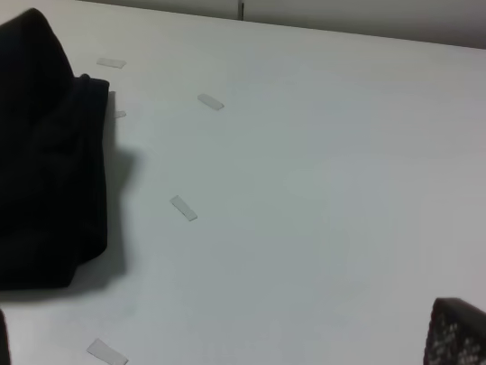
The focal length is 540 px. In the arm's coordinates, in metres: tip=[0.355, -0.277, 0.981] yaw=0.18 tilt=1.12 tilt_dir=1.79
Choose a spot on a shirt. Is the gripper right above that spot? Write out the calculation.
Shirt: pixel (9, 175)
Where the gripper would land: below the image
Error right in the image ≈ -0.153 m
Error up in the image ≈ 0.224 m
Image right, in the arm's axes = (cos(yaw), sin(yaw)) = (cos(0.18), sin(0.18)) = (0.984, 0.179)
Image up, in the arm's axes = (-sin(yaw), cos(yaw)) = (-0.179, 0.984)
Move = error right × image right + error up × image up = -0.153 × (0.984, 0.179) + 0.224 × (-0.179, 0.984) = (-0.191, 0.193) m
Goal = tip + move = (0.355, -0.277) + (-0.191, 0.193) = (0.164, -0.084) m
Length of the move = √((-0.191)² + 0.193²) = 0.272 m
Lined up (within 0.02 m)? 0.272 ≥ 0.02, so no
